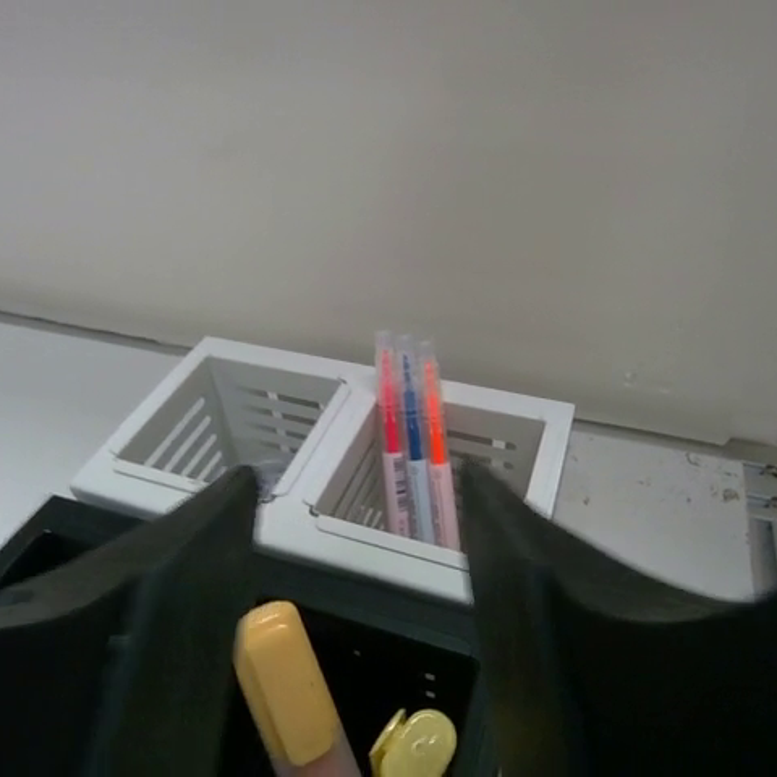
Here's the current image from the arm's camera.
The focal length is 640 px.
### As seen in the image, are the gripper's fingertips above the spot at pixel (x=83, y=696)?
yes

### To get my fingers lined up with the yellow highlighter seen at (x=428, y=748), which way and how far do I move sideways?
right 18mm

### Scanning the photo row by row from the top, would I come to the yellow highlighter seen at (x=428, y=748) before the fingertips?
no

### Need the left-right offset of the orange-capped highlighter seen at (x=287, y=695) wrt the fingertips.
left 23mm

